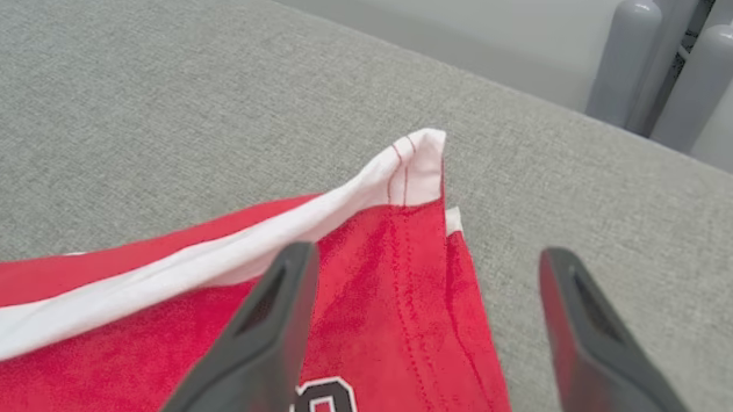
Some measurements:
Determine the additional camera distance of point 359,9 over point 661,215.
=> around 45.3 centimeters
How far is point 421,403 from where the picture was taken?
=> around 16.9 centimeters
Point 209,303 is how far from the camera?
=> around 18.8 centimeters
